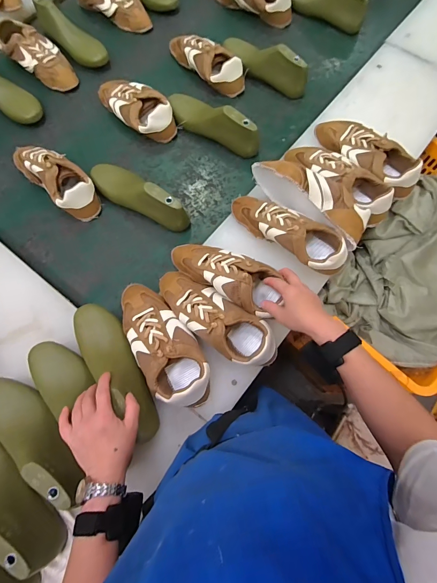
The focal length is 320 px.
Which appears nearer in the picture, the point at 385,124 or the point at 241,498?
the point at 241,498

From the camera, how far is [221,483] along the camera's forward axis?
0.267 meters

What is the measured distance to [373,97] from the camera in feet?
2.475

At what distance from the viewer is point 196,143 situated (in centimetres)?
77.9

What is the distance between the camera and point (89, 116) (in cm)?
80.7

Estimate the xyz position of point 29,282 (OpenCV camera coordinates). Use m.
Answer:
(-0.378, -0.019, 0.631)

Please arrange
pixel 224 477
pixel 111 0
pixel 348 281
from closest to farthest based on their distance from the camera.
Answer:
pixel 224 477, pixel 348 281, pixel 111 0

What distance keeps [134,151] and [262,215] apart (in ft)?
1.278

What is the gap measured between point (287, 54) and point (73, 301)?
75.4 cm

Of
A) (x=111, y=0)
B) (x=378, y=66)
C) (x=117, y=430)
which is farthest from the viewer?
(x=111, y=0)

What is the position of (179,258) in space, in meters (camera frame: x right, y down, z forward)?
(-0.075, -0.064, 0.603)

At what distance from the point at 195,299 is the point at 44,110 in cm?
68.8

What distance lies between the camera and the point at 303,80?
78.5 centimetres

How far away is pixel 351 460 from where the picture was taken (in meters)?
0.307

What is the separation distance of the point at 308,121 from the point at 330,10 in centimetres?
36.0

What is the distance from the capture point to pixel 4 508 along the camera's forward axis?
439 millimetres

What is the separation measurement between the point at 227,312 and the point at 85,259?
0.360 metres

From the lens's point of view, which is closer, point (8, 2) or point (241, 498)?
point (241, 498)

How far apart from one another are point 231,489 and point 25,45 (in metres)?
1.071

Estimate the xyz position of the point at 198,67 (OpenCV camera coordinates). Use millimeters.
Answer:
(-49, -564, 795)

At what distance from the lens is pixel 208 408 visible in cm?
55.1

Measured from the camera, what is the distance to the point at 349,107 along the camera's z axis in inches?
29.37

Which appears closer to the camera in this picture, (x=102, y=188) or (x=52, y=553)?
(x=52, y=553)
